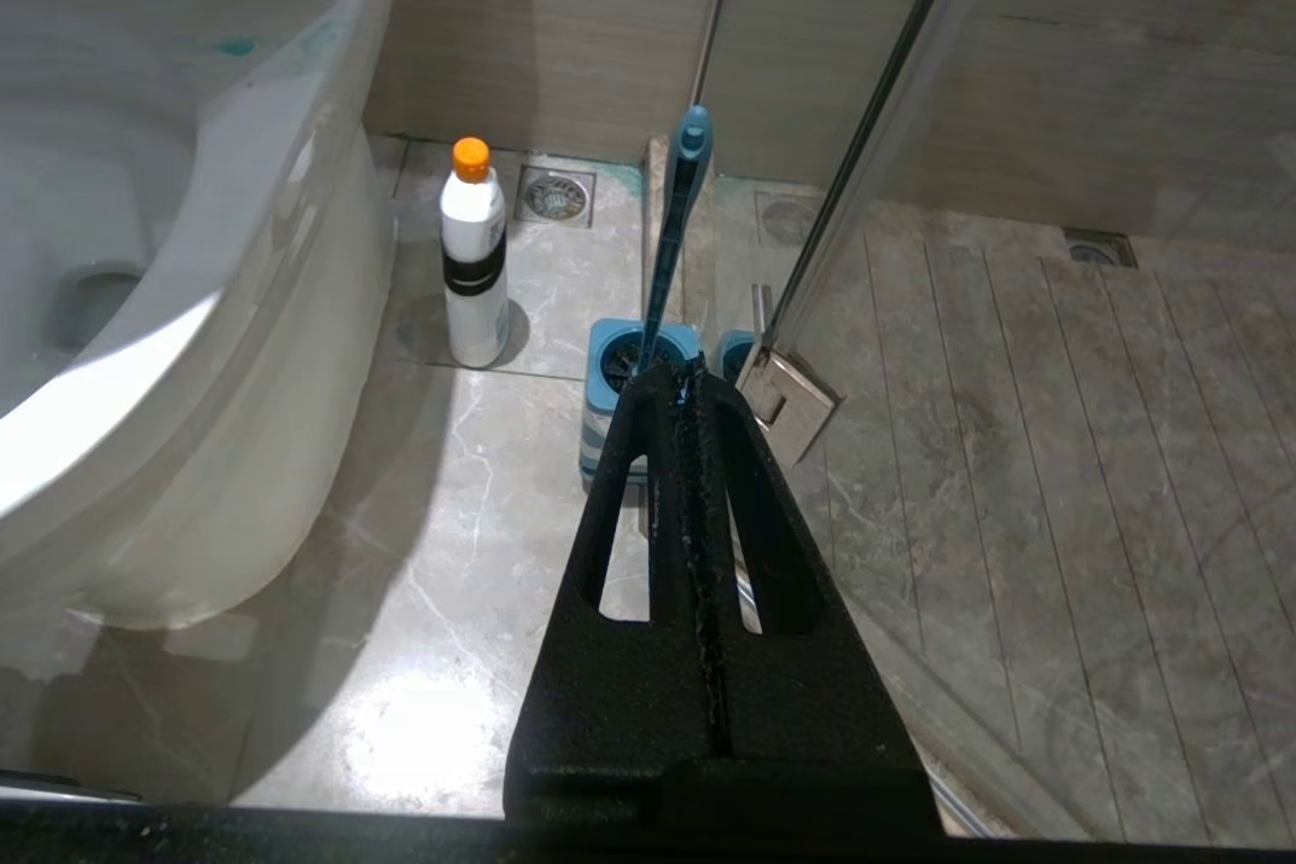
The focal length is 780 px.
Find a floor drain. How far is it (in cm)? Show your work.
Location: (553, 191)
Edges: (519, 192), (590, 200)
Apparent size = √((590 - 519)² + (200 - 192)²) = 71 px
Real size ≈ 9.2 cm
Depth = focal length × real size / apparent size = 780 × 9.2 / 71 = 101.1 cm
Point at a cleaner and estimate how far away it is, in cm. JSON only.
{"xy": [472, 209], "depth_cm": 69.8}
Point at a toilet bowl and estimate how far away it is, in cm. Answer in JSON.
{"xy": [112, 239], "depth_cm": 62.5}
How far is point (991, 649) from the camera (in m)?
0.72
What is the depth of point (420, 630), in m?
0.73
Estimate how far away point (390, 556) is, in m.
0.76
